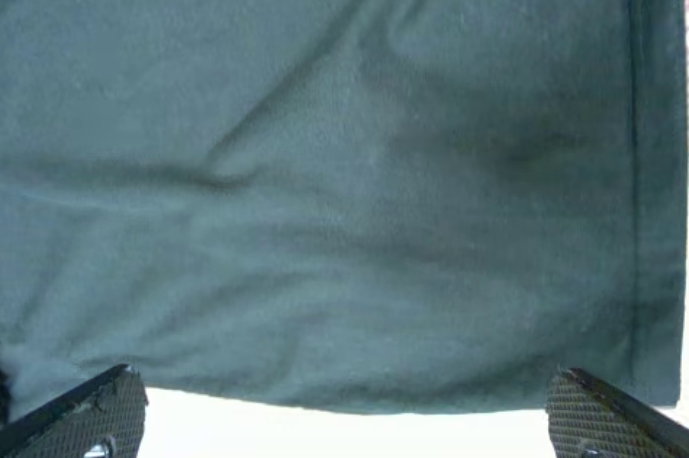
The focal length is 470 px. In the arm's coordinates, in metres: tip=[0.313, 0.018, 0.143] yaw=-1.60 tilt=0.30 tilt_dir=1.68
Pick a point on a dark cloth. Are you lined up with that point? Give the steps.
Dark cloth: pixel (293, 183)
Spot straight below the gripper: (439, 156)
Error right in the picture ≈ -0.076 m
Error up in the picture ≈ -0.024 m
Picture right, in the arm's axes = (cos(yaw), sin(yaw)) = (cos(-1.60), sin(-1.60)) = (-0.029, -1.000)
Picture up, in the arm's axes = (-sin(yaw), cos(yaw)) = (1.000, -0.029)
Move = error right * picture right + error up * picture up = -0.076 * (-0.029, -1.000) + (-0.024) * (1.000, -0.029) = (-0.022, 0.077) m
Target = tip + move = (0.313, 0.018) + (-0.022, 0.077) = (0.291, 0.095) m
Length of the move = sqrt((-0.022)^2 + 0.077^2) = 0.080 m
Lined up (within 0.02 m)? 0.080 >= 0.02, so no
